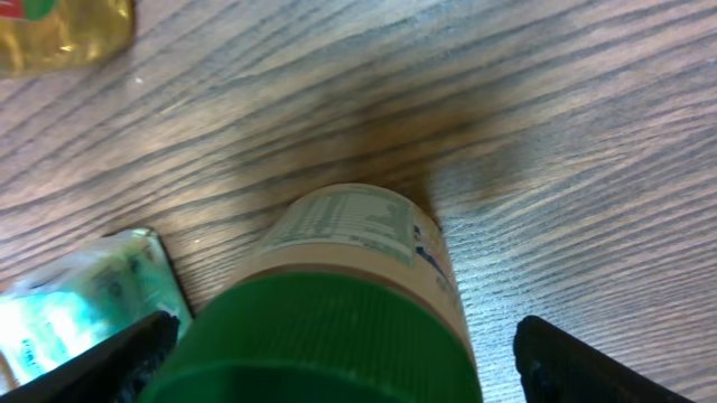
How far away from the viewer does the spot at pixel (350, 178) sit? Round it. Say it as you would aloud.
thirteen centimetres
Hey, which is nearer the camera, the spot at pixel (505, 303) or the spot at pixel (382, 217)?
the spot at pixel (382, 217)
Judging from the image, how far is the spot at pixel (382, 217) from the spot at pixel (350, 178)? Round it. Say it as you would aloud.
four centimetres
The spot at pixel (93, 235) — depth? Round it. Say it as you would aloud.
fifteen centimetres
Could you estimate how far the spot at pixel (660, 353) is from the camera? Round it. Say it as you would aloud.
fourteen centimetres
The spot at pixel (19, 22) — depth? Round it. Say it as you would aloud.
nine centimetres
